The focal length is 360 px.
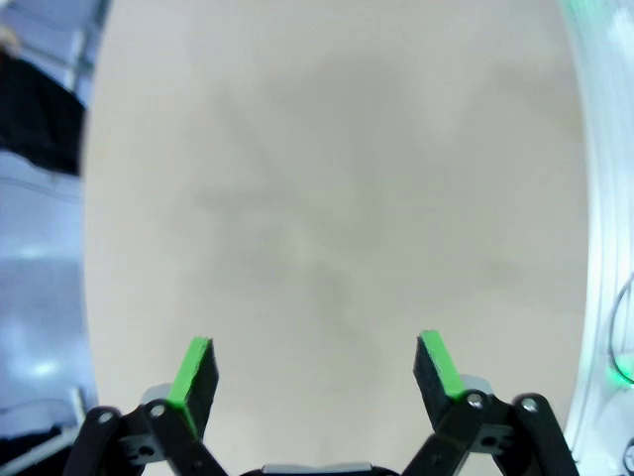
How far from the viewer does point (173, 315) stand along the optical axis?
1.252 ft

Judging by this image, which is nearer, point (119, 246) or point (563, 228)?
point (563, 228)

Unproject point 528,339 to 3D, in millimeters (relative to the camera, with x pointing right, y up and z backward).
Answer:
(209, -93, -302)

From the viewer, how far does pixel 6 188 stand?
5.476ft

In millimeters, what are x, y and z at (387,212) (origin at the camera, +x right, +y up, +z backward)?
(67, 30, -329)

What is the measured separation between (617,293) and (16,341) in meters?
2.761

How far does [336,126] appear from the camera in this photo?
13.21 inches

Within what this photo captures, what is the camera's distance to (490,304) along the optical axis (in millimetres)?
310

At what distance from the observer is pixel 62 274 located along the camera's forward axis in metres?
1.547

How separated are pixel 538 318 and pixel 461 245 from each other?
4.35 inches

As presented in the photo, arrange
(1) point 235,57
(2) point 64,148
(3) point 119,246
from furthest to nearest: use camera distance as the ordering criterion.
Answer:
1. (2) point 64,148
2. (3) point 119,246
3. (1) point 235,57

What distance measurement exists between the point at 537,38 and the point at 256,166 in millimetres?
334

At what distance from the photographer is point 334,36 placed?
0.331m

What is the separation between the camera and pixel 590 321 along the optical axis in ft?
1.325

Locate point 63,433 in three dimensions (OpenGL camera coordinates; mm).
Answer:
(-1364, -1023, -1404)

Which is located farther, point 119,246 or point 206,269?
point 119,246

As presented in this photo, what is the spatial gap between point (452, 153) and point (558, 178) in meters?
0.113

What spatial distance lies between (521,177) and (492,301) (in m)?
0.122

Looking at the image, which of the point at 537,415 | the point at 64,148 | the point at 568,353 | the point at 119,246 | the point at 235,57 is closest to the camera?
the point at 537,415

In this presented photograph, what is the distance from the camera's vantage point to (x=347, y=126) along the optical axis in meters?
0.333

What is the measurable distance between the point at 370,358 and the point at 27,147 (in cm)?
115.4

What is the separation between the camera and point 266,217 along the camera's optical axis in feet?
1.161

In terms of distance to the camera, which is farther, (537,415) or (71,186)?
(71,186)
